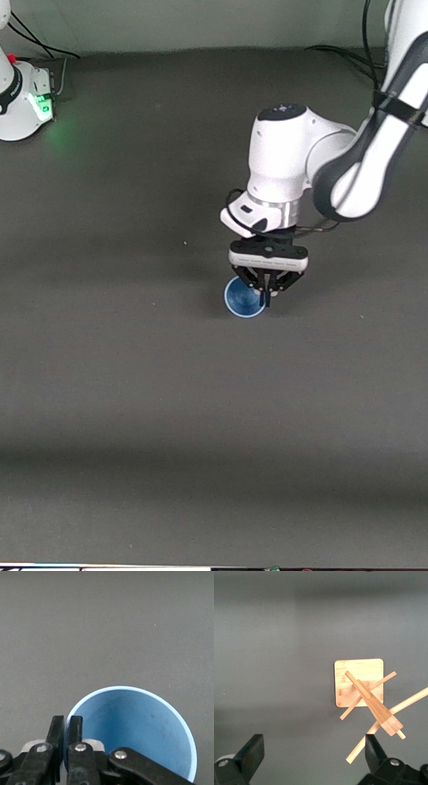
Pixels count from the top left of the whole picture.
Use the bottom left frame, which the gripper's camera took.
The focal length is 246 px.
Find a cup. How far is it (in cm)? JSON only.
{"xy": [145, 734], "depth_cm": 18.0}
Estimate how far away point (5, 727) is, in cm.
28.6
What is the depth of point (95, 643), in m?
0.327
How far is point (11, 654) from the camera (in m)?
0.323
